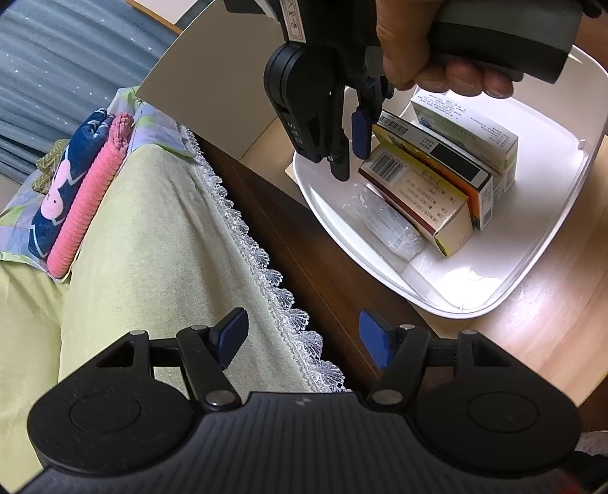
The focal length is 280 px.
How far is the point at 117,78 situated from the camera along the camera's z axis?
1166 millimetres

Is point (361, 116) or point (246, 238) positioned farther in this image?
point (246, 238)

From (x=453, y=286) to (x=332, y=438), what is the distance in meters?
0.242

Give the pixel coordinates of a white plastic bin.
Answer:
(456, 308)

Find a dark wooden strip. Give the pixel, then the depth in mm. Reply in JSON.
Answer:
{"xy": [304, 247], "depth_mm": 650}

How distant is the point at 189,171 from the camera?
26.82 inches

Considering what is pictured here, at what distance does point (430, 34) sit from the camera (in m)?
0.091

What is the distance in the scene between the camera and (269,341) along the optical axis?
1.175 feet

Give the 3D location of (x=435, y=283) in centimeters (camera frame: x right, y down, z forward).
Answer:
(12.7, 3.4, 25.8)

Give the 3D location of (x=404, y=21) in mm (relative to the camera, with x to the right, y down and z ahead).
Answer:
(40, -92, 83)

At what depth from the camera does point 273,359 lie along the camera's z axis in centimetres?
33.2

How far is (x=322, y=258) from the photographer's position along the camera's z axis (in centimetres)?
60.6

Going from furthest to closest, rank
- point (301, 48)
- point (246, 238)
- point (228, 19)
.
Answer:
1. point (246, 238)
2. point (228, 19)
3. point (301, 48)

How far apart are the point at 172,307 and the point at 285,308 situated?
7.90 inches

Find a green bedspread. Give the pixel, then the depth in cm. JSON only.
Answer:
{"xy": [152, 247], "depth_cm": 32.4}

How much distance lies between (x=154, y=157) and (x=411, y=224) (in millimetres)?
575

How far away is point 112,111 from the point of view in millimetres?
1087

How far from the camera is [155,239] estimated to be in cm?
33.9

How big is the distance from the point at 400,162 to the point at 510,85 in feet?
0.496

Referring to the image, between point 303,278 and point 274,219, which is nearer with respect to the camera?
point 303,278

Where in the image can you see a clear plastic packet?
(388, 224)
